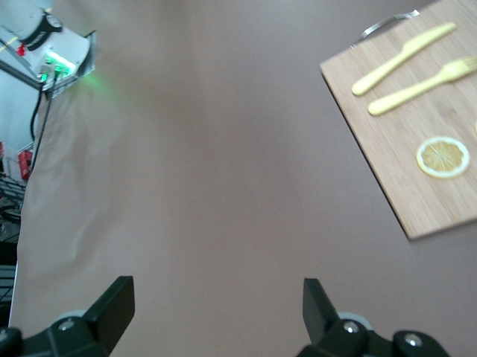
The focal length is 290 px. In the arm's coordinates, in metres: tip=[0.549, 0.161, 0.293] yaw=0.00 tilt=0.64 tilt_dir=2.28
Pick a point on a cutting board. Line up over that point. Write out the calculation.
Cutting board: at (429, 204)
Spot straight below the gripper: (321, 284)
Gap right in the picture ~ 0.153 m
Gap up in the picture ~ 0.096 m
Picture right, in the arm's axes = (cos(yaw), sin(yaw)) = (cos(0.00), sin(0.00)) = (1.000, 0.000)
Picture up, in the arm's axes = (-sin(yaw), cos(yaw)) = (0.000, 1.000)
Move = gap right * picture right + gap up * picture up = 0.153 * (1.000, 0.000) + 0.096 * (0.000, 1.000) = (0.153, 0.096) m
Goal = tip + move = (0.549, 0.161) + (0.153, 0.096) = (0.702, 0.257) m
Length of the move = sqrt(0.153**2 + 0.096**2) = 0.181 m
Lined up to begin with (within 0.02 m)? 0.181 >= 0.02, so no
